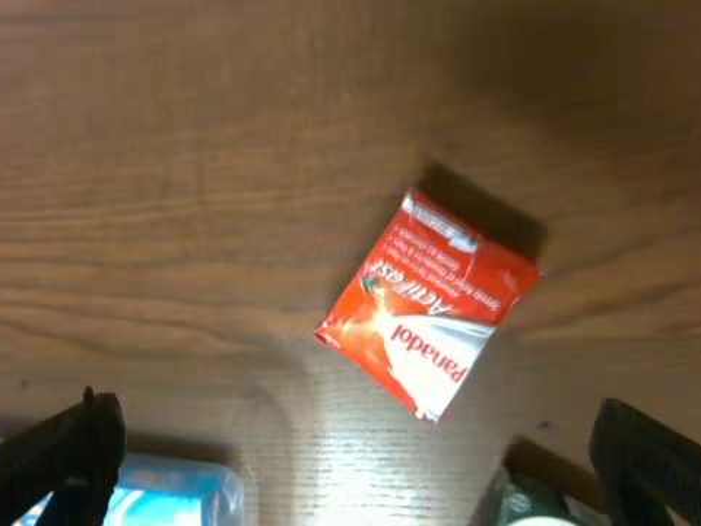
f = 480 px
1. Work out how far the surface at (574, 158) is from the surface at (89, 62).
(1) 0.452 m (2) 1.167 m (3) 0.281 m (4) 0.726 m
(3) 0.281 m
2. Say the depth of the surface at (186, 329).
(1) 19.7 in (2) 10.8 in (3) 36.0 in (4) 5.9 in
(2) 10.8 in
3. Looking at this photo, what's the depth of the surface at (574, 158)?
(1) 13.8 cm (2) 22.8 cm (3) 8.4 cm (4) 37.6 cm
(2) 22.8 cm
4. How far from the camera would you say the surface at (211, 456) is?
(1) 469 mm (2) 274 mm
(2) 274 mm
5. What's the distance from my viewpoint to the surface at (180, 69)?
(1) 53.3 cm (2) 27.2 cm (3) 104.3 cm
(2) 27.2 cm
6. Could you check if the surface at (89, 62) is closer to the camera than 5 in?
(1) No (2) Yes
(1) No
